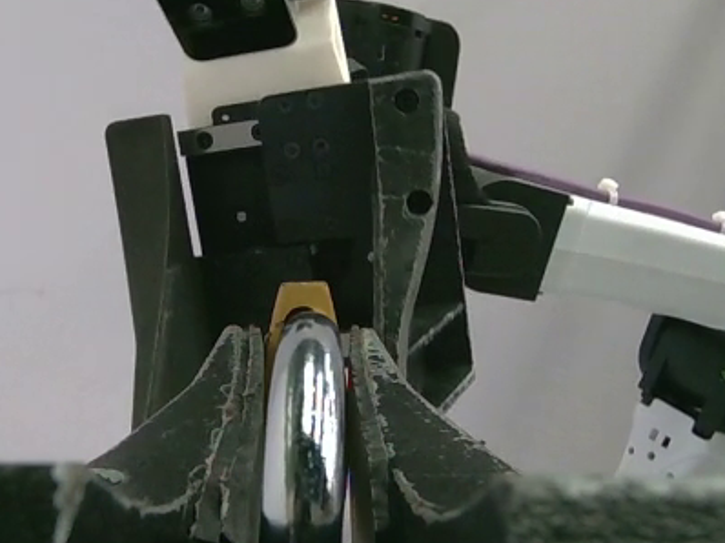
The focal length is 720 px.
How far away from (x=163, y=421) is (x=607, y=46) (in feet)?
2.319

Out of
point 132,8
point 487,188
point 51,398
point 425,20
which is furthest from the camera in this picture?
point 51,398

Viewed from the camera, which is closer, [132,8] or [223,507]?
[223,507]

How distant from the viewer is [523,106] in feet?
2.338

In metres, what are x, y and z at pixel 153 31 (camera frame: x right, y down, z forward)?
(-0.197, -0.227, 0.658)

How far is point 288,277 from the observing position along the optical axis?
243mm

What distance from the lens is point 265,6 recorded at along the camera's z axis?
235 millimetres

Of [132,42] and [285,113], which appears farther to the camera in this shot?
[132,42]

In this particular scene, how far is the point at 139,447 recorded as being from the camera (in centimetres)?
8.2

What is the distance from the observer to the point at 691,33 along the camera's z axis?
70.8cm

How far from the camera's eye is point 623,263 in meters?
0.394

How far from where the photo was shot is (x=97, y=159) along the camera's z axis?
68.9 cm

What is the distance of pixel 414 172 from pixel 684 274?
0.841 ft

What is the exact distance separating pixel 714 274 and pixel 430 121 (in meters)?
0.269

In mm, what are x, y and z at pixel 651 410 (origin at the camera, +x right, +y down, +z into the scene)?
(200, 97, 512)

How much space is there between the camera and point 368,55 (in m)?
0.296

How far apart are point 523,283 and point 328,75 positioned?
16.2 cm

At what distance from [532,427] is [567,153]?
1.012ft

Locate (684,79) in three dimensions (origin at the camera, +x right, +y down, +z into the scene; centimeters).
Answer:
(31.6, -19.0, 72.0)

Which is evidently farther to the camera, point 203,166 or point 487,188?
point 487,188

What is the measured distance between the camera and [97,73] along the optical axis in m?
0.664

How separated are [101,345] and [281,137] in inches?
22.90

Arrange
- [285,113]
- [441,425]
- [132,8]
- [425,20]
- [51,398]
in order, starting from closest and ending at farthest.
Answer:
[441,425], [285,113], [425,20], [132,8], [51,398]
